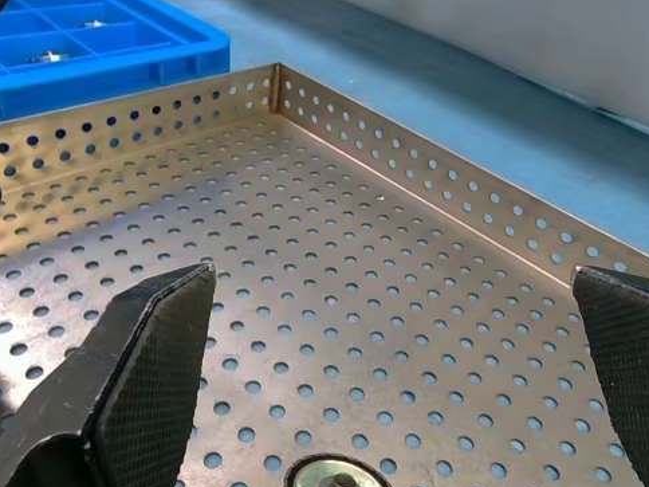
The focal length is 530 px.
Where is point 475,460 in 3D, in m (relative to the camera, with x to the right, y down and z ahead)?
(0.057, 0.082, 0.198)

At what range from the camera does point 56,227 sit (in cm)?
27.2

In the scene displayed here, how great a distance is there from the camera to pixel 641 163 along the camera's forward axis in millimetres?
409

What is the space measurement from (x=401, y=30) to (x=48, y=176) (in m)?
0.43

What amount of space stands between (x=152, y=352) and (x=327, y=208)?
247 millimetres

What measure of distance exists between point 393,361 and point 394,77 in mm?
330

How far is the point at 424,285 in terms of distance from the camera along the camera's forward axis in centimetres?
27.1

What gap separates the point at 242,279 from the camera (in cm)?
25.8

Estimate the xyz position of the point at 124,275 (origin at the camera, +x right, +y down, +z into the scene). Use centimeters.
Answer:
(-9.5, 1.5, 25.1)

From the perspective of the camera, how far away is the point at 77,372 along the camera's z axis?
6.5cm

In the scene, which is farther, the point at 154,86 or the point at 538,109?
the point at 538,109

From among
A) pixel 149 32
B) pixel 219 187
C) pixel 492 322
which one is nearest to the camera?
pixel 492 322

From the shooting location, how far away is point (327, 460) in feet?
0.55

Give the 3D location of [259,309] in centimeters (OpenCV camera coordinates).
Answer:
(-3.0, 3.1, 24.6)

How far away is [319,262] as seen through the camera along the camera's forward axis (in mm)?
275

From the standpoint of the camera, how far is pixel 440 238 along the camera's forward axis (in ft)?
1.00

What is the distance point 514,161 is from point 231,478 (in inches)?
11.96

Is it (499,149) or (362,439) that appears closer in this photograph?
(362,439)

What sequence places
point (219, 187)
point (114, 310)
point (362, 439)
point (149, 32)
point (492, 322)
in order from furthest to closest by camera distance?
point (149, 32) → point (219, 187) → point (492, 322) → point (362, 439) → point (114, 310)

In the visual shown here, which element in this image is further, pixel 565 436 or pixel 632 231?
pixel 632 231

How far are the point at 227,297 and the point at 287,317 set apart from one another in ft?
0.10

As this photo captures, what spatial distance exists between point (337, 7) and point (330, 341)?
1.706 ft

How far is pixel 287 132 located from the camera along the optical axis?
38.2 centimetres
